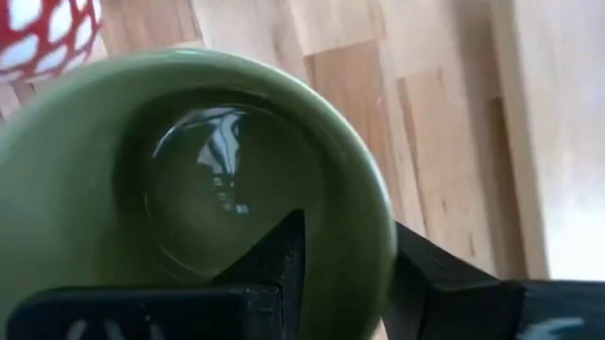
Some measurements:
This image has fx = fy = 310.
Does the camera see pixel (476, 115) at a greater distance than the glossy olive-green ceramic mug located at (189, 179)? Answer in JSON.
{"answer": true}
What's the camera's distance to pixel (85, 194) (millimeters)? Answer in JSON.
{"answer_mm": 94}
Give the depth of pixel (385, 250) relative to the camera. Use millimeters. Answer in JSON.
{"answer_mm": 75}
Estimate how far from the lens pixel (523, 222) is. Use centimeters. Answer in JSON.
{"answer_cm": 13.8}
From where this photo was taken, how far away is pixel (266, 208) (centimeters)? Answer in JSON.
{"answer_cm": 14.4}
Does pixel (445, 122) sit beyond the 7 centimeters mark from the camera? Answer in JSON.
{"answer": true}
